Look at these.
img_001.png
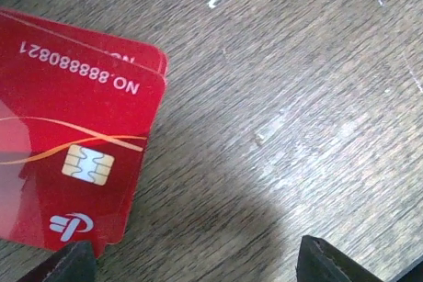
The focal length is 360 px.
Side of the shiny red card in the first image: left.
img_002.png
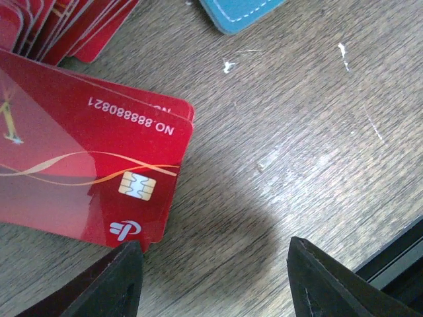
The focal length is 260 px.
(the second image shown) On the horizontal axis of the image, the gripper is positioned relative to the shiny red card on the right.
